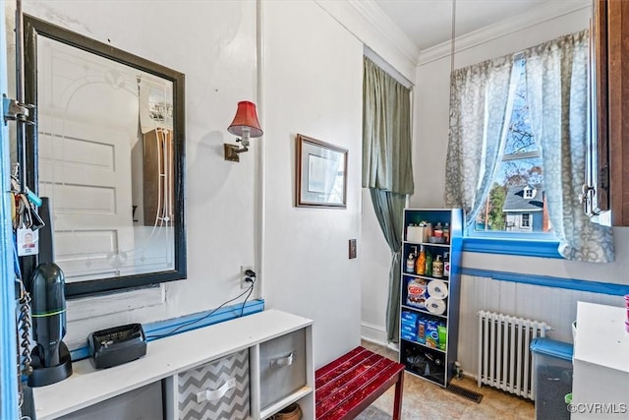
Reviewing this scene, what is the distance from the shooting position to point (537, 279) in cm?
226

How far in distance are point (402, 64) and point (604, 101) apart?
7.22ft

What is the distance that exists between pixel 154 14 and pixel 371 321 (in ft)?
10.6

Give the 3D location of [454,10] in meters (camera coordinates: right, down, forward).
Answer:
(1.11, -1.58, 2.29)

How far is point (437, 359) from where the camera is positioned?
2.47 meters

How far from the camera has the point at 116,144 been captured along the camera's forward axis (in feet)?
3.43

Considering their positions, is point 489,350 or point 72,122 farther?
point 489,350

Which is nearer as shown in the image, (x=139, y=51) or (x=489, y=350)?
(x=139, y=51)

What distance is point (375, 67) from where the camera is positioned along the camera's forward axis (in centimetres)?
250

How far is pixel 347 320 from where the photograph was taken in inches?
83.1

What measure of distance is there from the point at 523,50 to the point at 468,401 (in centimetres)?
280

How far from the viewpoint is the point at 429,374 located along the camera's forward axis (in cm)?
247

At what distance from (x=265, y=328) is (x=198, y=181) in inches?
27.9

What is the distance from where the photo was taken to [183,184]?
3.93 ft

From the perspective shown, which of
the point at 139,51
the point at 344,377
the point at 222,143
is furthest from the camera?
the point at 344,377

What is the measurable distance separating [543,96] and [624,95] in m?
1.81

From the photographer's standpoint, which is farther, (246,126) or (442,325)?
(442,325)

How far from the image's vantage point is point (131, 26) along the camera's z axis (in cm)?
109

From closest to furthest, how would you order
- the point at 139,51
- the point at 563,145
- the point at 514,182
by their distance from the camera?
the point at 139,51 → the point at 563,145 → the point at 514,182

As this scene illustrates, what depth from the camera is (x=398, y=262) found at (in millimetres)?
2904

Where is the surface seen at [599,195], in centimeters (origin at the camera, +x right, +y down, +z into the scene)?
(91, -5, 93)

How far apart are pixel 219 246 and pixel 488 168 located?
2.28 meters

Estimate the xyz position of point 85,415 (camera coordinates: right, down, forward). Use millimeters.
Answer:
(-608, 544, 766)
